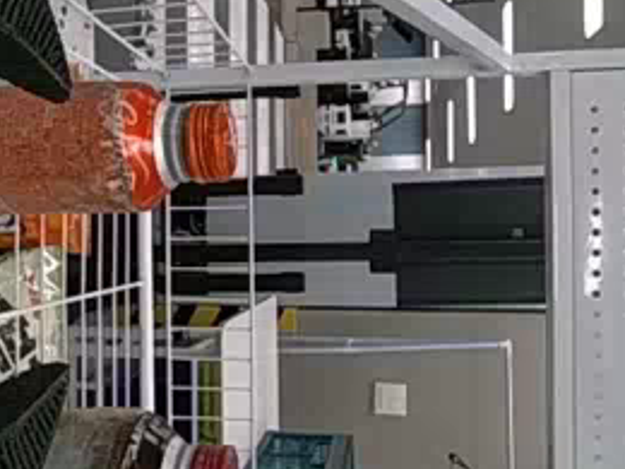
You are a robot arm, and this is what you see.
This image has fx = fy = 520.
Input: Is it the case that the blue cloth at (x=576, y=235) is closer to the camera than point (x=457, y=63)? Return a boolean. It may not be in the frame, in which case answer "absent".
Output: absent
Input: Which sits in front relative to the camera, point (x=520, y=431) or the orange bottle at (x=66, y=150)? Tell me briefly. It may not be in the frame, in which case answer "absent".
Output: The orange bottle at (x=66, y=150) is closer to the camera.
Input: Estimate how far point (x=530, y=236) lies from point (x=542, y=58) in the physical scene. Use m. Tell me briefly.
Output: It comes to 1.00m.
